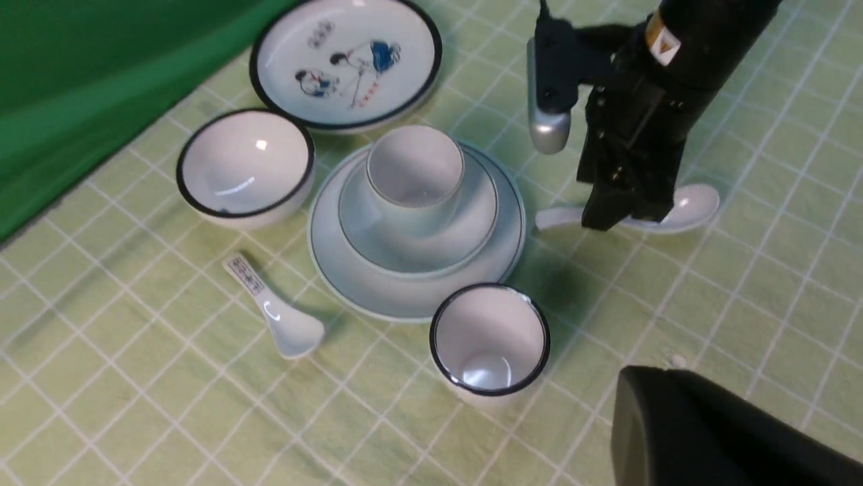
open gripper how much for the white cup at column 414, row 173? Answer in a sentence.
The span of the white cup at column 414, row 173 from edge to edge is 6.9 centimeters.

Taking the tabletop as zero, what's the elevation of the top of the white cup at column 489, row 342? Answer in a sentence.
Measured up from the tabletop, the highest point of the white cup at column 489, row 342 is at 7.4 centimeters.

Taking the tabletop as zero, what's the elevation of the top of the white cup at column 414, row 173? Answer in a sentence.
The top of the white cup at column 414, row 173 is 8.8 centimeters above the tabletop.

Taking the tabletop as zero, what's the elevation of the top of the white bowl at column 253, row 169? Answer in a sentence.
The top of the white bowl at column 253, row 169 is 5.2 centimeters above the tabletop.

